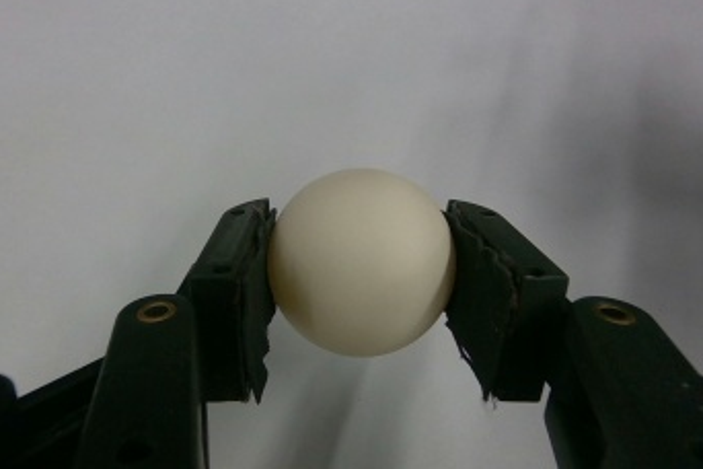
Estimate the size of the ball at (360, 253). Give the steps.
Physical span ≈ 3.3 cm
Edge pixels: (360, 169), (360, 354)
Span in pixels = 354 - 169 = 185 px
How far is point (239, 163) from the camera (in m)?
0.19
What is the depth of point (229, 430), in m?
0.14
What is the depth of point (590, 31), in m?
0.23
